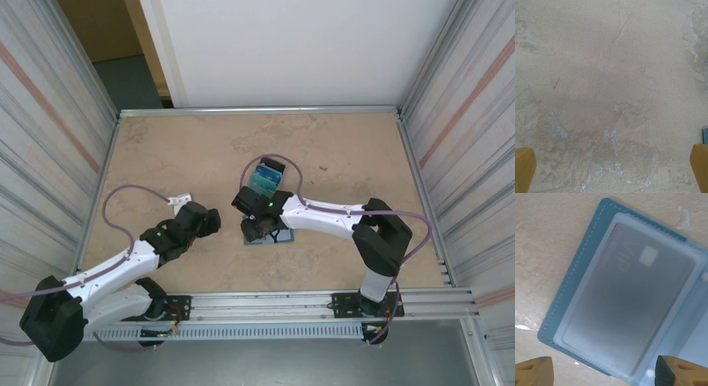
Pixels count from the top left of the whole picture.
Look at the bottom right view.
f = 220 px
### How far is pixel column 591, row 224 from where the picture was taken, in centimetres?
14.0 centimetres

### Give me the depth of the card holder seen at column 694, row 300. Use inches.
5.7 inches

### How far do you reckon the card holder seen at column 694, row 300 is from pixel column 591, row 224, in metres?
0.083 metres

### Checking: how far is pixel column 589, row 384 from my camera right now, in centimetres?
15.6 centimetres

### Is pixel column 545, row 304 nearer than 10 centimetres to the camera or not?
no

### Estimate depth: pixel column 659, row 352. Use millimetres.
150 millimetres

